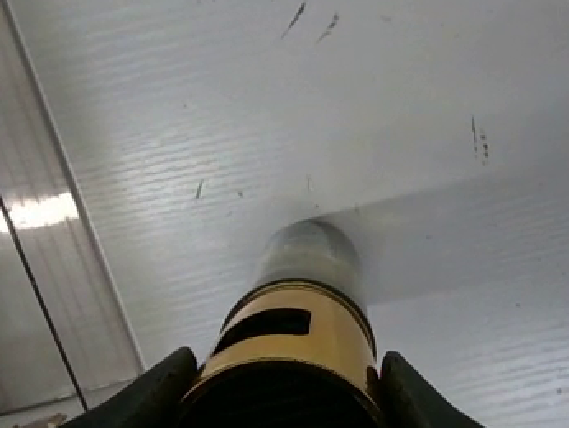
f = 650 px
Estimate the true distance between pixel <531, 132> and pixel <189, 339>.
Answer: 17.0 cm
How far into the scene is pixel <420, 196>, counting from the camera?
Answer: 26.8 cm
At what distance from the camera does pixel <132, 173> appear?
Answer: 27.9 cm
